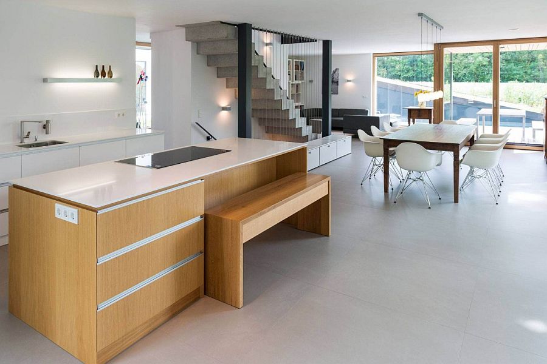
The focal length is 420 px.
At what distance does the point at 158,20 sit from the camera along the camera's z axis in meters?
6.68

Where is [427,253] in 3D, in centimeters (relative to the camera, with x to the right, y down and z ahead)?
(143, 67, 391)

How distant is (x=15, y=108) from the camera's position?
4902mm

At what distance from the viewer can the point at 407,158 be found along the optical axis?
5.64 m

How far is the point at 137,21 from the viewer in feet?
22.0

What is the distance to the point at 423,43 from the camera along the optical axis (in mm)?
10875

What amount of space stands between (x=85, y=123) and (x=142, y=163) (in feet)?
9.97

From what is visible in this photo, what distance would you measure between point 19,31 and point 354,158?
6.45 meters

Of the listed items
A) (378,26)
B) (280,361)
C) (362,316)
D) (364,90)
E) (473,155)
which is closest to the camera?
(280,361)

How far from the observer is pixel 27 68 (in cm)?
498

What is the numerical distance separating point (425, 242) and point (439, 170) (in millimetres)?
4110

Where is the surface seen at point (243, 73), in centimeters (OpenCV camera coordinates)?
(-50, -179, 694)

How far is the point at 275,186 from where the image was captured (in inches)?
154

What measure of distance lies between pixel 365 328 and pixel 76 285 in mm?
1756

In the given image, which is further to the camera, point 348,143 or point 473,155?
point 348,143

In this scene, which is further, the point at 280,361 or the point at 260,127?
the point at 260,127

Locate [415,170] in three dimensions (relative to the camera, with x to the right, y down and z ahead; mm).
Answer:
(1926, -161, 5703)

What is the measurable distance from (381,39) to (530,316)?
8.22m

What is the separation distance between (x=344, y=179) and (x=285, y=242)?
3019 mm

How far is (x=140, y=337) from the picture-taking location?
2.60m

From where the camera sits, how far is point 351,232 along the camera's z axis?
14.8 ft

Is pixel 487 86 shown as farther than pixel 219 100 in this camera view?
Yes

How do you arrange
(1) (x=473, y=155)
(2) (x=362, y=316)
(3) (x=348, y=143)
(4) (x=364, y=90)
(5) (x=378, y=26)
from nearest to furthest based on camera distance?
(2) (x=362, y=316), (1) (x=473, y=155), (5) (x=378, y=26), (3) (x=348, y=143), (4) (x=364, y=90)
